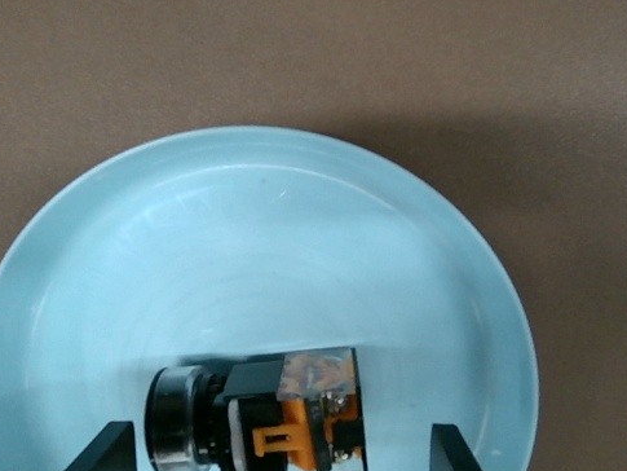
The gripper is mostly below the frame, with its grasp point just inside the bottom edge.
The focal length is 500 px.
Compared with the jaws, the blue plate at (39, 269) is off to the left.
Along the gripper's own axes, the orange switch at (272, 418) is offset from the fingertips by 0.2 centimetres to the left, 1.8 centimetres up and 1.6 centimetres back.
